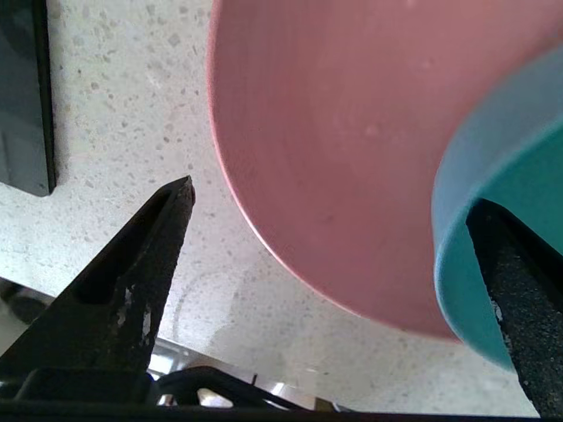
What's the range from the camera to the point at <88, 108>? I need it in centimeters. about 17.2 cm
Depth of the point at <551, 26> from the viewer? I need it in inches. about 4.5 in
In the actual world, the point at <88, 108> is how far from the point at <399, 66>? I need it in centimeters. about 13.3 cm
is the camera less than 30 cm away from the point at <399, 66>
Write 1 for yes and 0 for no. 1
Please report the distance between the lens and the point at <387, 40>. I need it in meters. about 0.125 m
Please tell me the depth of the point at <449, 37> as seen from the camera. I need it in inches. about 4.8 in
